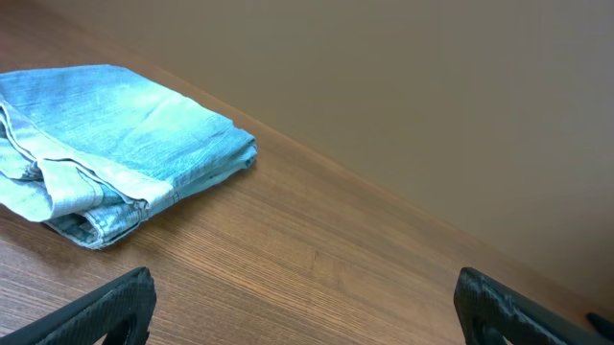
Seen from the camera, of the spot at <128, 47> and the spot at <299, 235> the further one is the spot at <128, 47>.
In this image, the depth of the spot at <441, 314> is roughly 41.5 centimetres.
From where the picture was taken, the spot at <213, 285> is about 27.8 centimetres away.
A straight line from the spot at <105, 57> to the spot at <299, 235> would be 45.1 centimetres long.
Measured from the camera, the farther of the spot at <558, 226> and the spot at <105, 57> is the spot at <558, 226>.
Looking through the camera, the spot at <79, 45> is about 50.9 centimetres away.
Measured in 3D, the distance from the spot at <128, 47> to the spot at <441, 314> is 68.7 centimetres.
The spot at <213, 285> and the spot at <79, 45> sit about 48.7 centimetres from each other.
